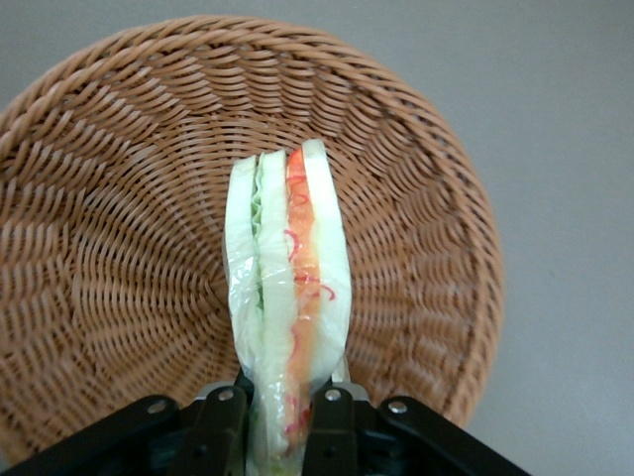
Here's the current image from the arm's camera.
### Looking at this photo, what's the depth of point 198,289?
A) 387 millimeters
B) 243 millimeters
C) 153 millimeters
B

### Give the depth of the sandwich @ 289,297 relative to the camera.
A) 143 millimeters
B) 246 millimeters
A

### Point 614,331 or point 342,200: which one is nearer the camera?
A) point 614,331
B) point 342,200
B

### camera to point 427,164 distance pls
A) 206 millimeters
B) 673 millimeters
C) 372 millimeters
A

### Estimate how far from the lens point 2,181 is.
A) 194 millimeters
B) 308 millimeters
A

